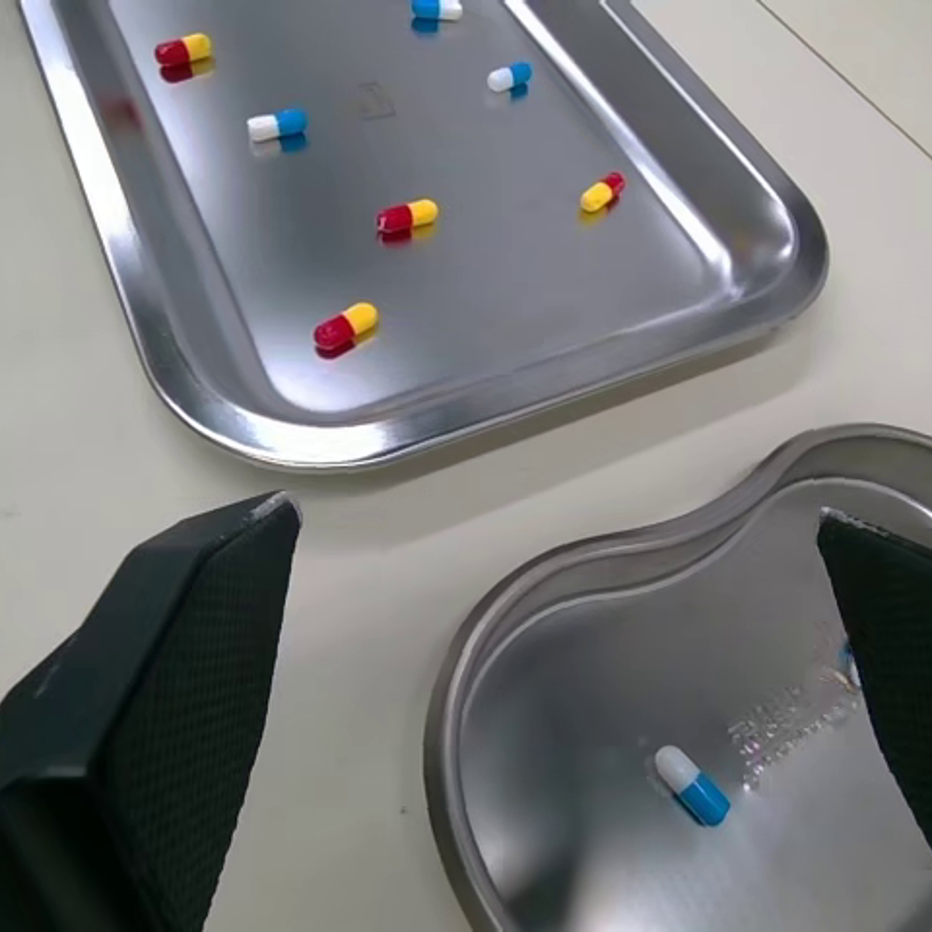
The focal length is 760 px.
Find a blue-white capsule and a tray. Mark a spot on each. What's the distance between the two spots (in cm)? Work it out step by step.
Blue-white capsule: pixel (517, 72), depth ≈ 28.8 cm
Tray: pixel (527, 305), depth ≈ 23.7 cm
Offset across the image ≈ 10.1 cm
Depth offset = 28.8 - 23.7 = 5.1 cm
Straight-line distance = √(offset across the image² + depth offset²) = √(10.1² + 5.1²) = 11.3 cm
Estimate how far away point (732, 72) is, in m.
0.325
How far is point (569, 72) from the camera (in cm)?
30.2
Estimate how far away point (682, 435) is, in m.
0.220
